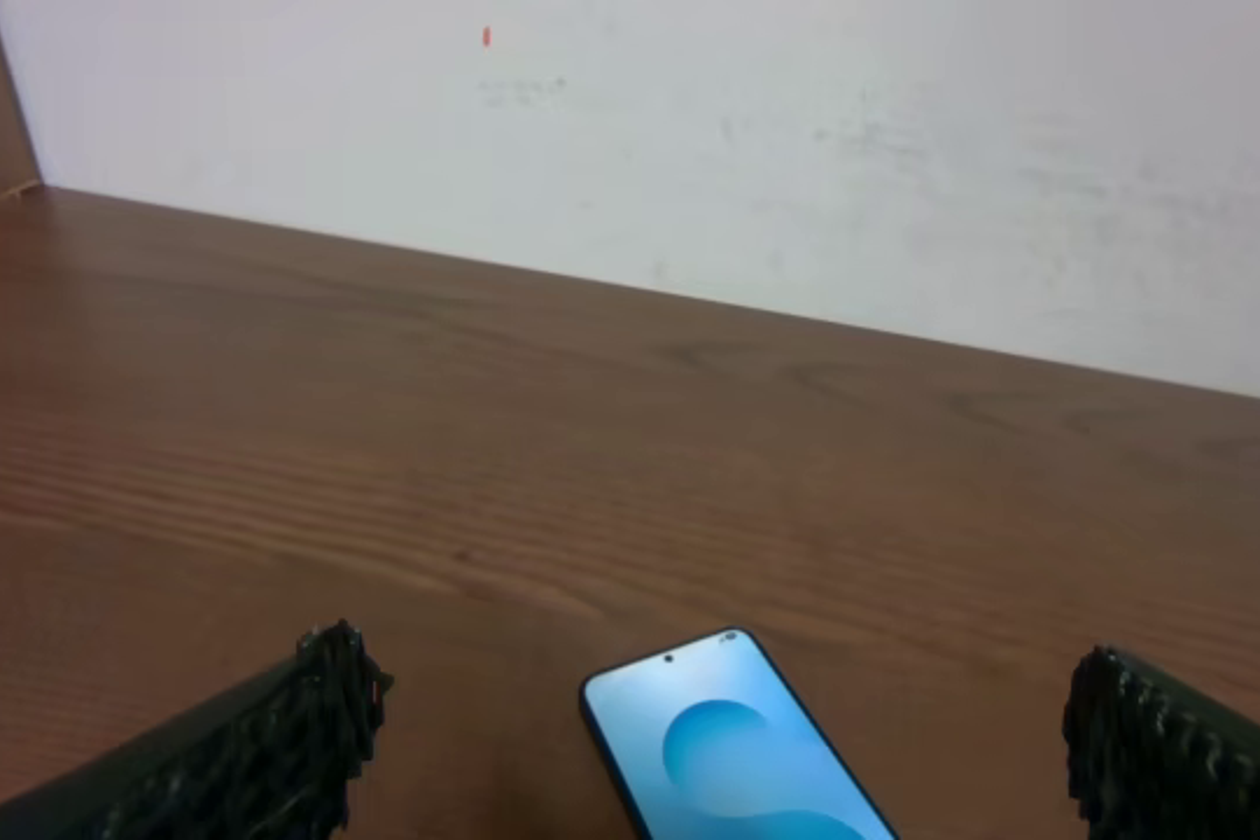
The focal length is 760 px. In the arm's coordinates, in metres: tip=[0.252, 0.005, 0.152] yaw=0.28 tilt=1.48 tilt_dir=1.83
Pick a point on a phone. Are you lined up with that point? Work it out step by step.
Phone: pixel (729, 771)
Where the gripper would land if lowered straight down: below the image
Error right in the image: about 0.029 m
Error up in the image: about 0.095 m
Image right, in the arm's axes = (cos(yaw), sin(yaw)) = (cos(0.28), sin(0.28)) = (0.961, 0.276)
Image up, in the arm's axes = (-sin(yaw), cos(yaw)) = (-0.276, 0.961)
Move = error right * image right + error up * image up = 0.029 * (0.961, 0.276) + 0.095 * (-0.276, 0.961) = (0.002, 0.099) m
Goal = tip + move = (0.252, 0.005) + (0.002, 0.099) = (0.254, 0.104) m
Distance to move = sqrt(0.002^2 + 0.099^2) = 0.099 m
Lined up (within 0.02 m)? 0.099 >= 0.02, so no
